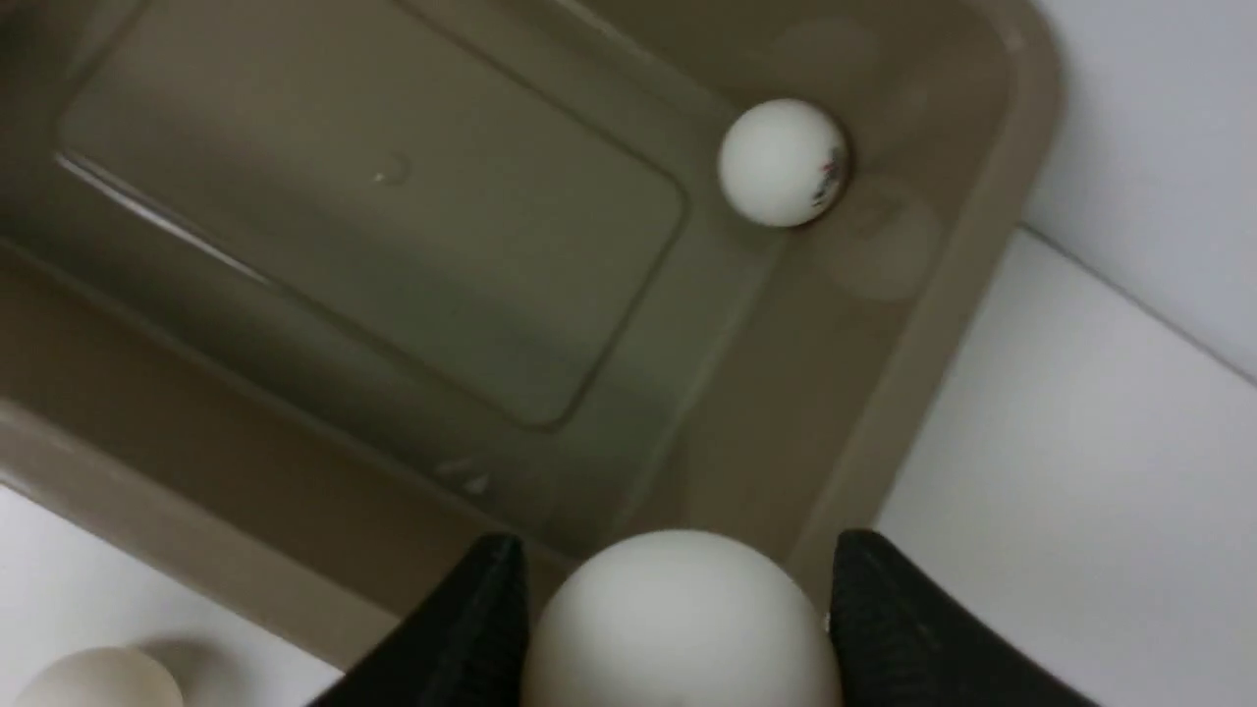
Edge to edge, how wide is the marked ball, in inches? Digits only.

1.6

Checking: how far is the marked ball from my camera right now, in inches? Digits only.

10.5

